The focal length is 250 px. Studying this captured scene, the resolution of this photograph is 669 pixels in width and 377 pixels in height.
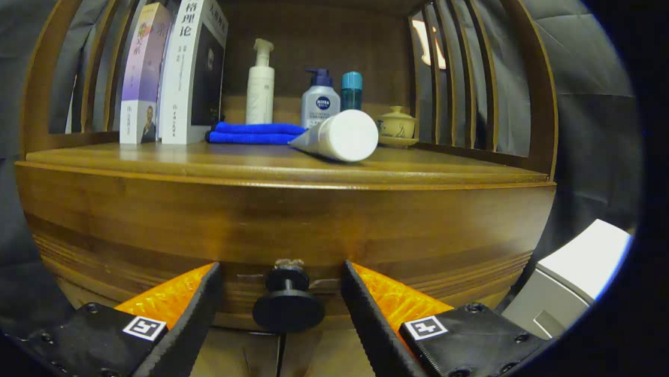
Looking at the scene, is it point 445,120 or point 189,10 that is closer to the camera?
point 189,10

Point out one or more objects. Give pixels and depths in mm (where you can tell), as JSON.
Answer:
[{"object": "tube", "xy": [340, 137], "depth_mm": 157}, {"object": "countertop", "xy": [251, 162]}, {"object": "drawer", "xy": [281, 222], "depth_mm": 136}]

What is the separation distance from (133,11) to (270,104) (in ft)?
0.993

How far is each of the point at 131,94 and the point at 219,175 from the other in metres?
0.232

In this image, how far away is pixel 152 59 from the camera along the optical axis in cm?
21.0

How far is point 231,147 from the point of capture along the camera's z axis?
0.784 feet

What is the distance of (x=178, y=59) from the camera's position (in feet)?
0.697

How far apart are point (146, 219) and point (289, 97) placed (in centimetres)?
39.6

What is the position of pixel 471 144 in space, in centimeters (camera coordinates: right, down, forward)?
(21.1, -6.9, 32.6)

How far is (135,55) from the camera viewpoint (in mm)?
188

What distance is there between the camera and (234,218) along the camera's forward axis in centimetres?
13.0

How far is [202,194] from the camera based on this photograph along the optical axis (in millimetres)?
122

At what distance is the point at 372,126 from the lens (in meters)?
0.157

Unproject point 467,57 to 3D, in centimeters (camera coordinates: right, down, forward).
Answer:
(22.3, -22.3, 29.3)

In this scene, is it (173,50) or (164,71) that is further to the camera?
(164,71)

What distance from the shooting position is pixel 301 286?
0.136 meters

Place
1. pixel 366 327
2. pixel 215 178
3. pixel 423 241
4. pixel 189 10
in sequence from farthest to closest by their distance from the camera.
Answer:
pixel 189 10 → pixel 423 241 → pixel 215 178 → pixel 366 327

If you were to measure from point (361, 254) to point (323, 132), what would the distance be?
0.096 metres
